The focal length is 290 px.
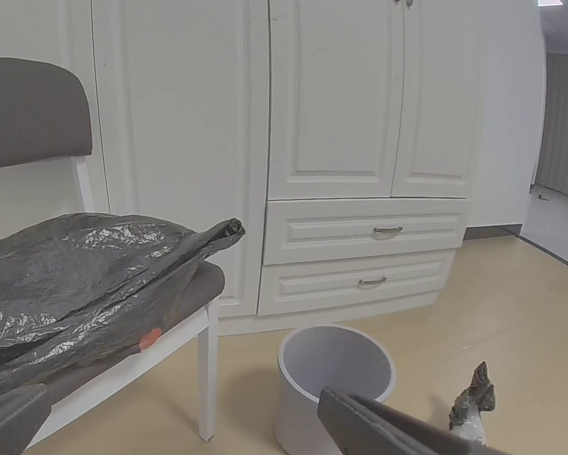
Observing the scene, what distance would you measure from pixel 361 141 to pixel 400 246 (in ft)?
1.233

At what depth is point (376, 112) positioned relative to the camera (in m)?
0.808

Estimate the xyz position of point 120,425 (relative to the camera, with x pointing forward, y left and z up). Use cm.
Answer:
(51.6, 34.6, -47.0)

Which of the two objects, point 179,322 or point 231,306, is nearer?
point 179,322

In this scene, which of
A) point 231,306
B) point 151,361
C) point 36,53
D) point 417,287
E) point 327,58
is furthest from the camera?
point 417,287

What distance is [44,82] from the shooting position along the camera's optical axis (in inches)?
15.61

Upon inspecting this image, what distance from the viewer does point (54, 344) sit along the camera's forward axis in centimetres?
16.7

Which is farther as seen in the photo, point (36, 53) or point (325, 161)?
point (325, 161)

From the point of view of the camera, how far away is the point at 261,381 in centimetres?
75.2

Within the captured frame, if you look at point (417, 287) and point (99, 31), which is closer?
point (99, 31)

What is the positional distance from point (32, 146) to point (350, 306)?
103.0 cm

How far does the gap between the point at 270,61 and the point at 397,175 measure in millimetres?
496

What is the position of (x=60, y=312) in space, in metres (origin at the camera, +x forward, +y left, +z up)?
(0.227, 0.218, -0.087)

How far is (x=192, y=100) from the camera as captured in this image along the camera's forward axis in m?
0.617

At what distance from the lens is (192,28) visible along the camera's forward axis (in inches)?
22.13

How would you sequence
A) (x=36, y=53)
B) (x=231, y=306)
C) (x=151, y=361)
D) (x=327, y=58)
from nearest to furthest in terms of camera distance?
(x=151, y=361) → (x=36, y=53) → (x=327, y=58) → (x=231, y=306)

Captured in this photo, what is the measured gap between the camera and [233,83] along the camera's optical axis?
0.639 metres

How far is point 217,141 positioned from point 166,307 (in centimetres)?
49.1

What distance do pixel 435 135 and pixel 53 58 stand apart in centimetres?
106.5

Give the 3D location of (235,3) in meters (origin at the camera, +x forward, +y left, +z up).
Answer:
(0.579, 0.071, 0.509)

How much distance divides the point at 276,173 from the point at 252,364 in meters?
0.538

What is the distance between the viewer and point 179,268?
298 millimetres

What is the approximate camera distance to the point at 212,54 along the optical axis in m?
0.599
